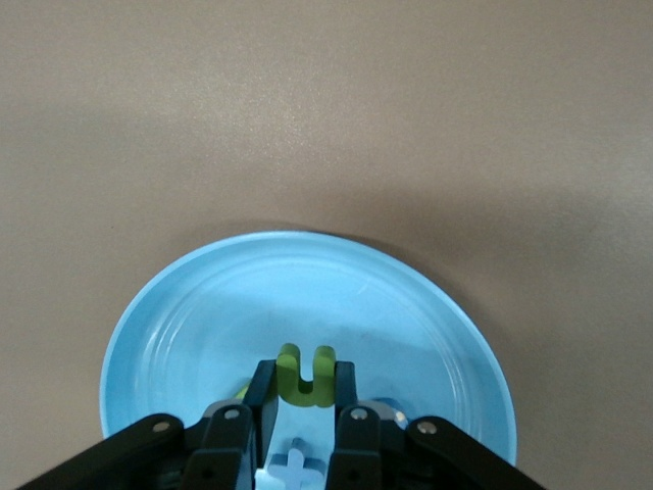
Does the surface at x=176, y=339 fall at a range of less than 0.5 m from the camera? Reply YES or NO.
YES.
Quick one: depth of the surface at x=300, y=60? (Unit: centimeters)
17.6 cm.
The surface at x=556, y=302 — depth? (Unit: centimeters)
18.1 cm.
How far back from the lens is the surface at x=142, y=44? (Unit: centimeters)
18.4 cm.
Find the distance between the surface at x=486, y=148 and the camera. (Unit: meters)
0.173 m.
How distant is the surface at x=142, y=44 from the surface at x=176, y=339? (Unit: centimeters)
14.5 cm.
